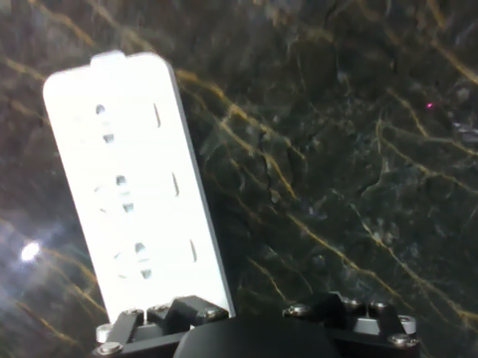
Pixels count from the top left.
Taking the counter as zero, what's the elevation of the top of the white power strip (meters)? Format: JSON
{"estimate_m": 0.031}
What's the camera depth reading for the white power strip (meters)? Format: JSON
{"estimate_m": 0.264}
